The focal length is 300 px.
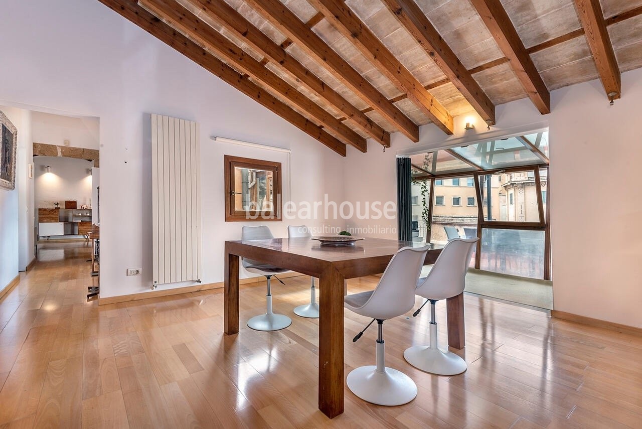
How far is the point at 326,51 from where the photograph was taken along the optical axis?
10.3ft

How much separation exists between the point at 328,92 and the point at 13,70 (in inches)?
131

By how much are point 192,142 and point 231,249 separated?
211 centimetres

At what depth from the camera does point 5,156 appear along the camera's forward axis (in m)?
3.55

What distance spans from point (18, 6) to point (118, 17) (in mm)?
879

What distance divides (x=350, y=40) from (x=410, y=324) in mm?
2709

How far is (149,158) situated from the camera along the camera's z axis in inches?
147

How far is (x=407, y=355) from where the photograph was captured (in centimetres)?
214

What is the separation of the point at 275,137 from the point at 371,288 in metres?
2.77

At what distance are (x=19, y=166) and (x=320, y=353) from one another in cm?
564

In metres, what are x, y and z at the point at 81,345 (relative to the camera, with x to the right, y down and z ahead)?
(-1.88, 1.03, 2.33)

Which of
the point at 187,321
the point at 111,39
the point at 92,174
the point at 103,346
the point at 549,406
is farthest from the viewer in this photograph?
the point at 92,174

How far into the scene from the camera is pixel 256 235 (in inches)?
134

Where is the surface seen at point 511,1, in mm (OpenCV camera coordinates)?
(1464, -1640, 2285)

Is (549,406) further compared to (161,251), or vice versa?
(161,251)

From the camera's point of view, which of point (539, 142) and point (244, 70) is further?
point (539, 142)

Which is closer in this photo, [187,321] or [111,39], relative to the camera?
[187,321]

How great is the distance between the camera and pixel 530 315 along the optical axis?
306 centimetres

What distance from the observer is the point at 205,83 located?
4148 millimetres

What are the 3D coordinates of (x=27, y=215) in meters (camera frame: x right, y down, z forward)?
(-5.25, 0.02, 5.32)

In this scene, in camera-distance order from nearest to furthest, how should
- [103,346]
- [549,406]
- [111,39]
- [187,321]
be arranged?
1. [549,406]
2. [103,346]
3. [187,321]
4. [111,39]

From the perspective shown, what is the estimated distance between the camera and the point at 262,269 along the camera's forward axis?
284cm

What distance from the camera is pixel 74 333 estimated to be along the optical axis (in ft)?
8.37
